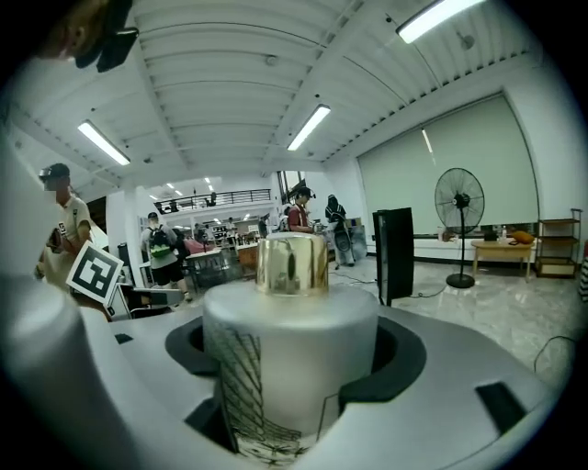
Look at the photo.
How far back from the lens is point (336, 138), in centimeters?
270.2 centimeters
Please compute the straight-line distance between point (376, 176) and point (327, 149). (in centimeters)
139.4 centimeters
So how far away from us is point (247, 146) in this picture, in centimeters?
255.0 centimeters
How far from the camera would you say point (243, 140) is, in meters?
2.318 meters
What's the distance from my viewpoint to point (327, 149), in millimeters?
3183 millimeters
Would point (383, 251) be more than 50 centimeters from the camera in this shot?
Yes
